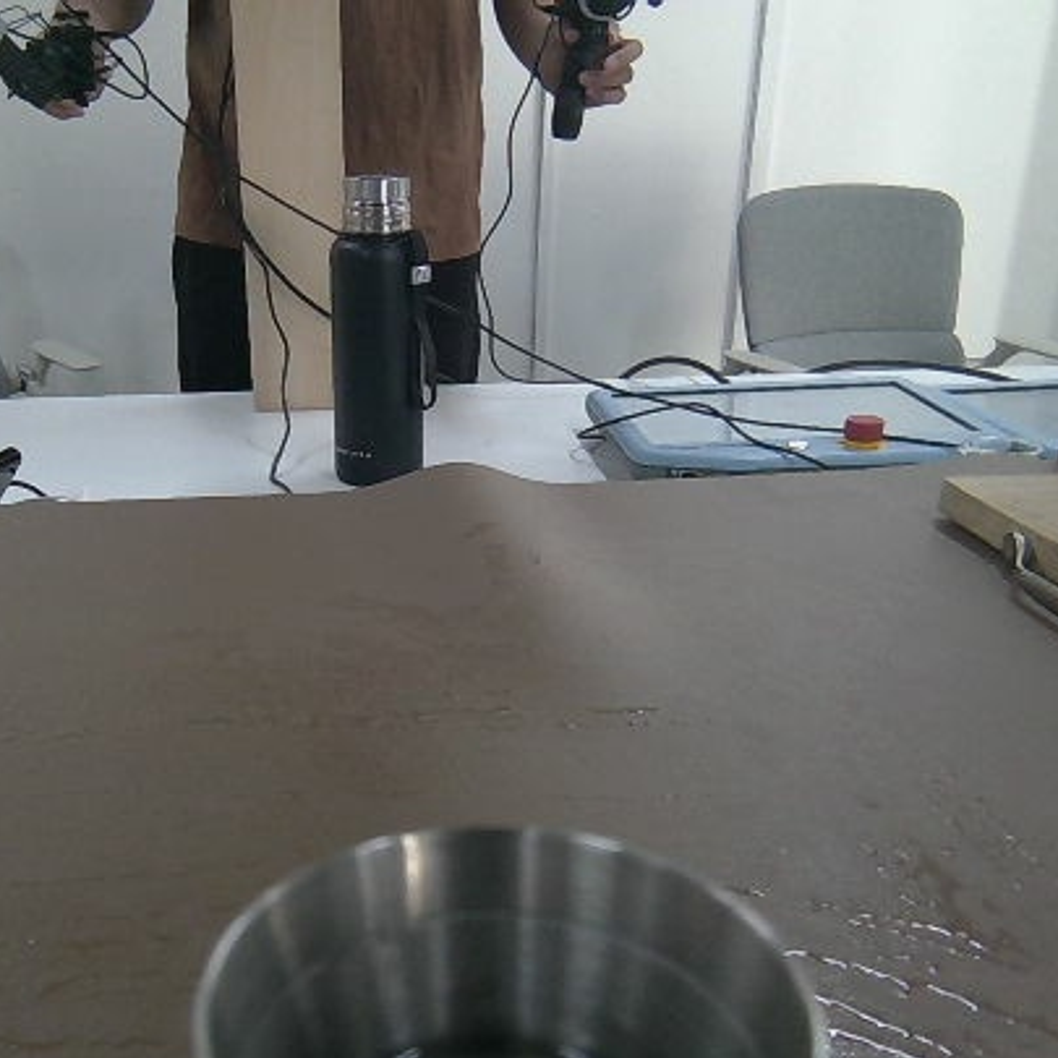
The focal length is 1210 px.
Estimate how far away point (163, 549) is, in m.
0.522
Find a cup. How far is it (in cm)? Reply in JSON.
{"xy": [481, 1038], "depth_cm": 11.7}
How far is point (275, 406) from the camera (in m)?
1.169
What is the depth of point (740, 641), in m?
0.431
